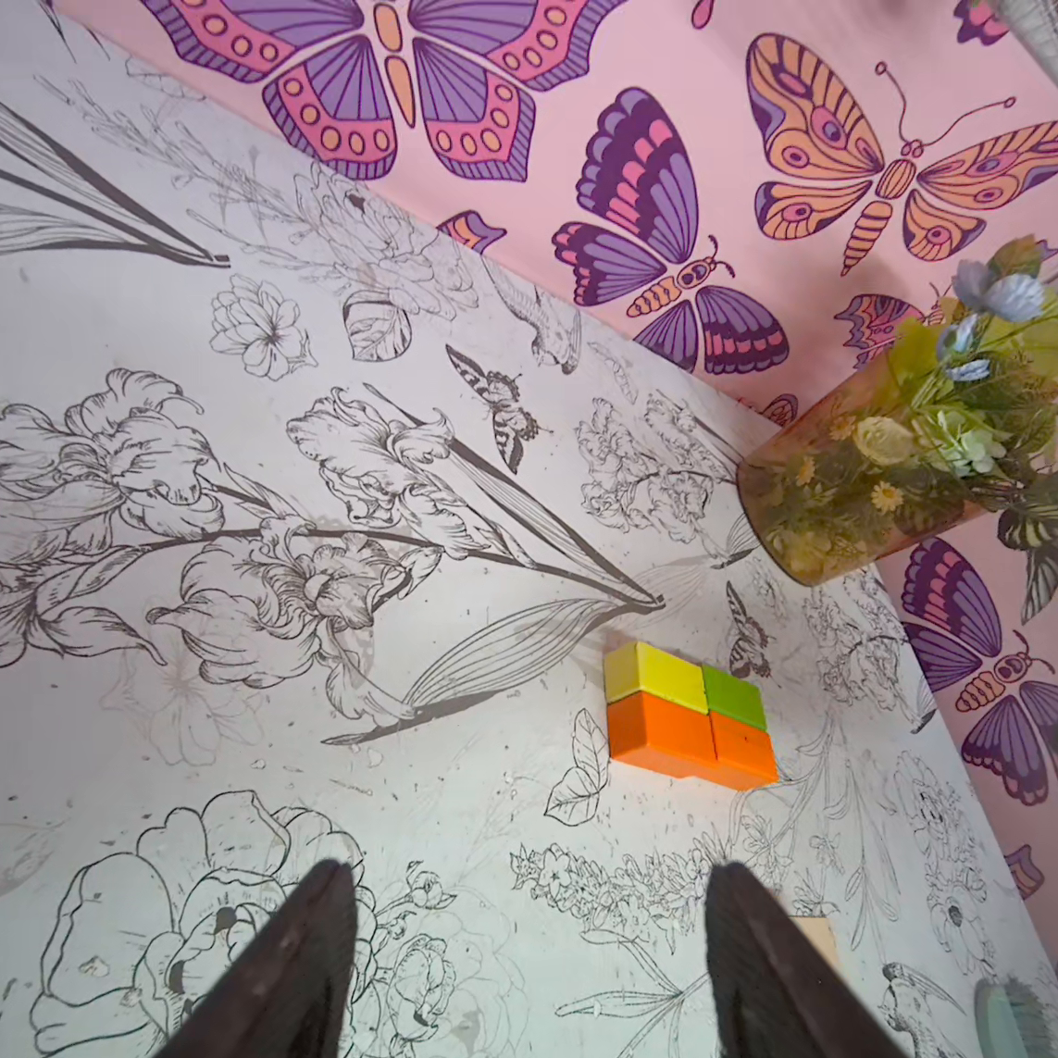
1. In three-dimensional space, how far apart are the orange brick at (661,738) and the green brick at (735,700)? [inches] Round it. Tell me briefly.
3 in or so.
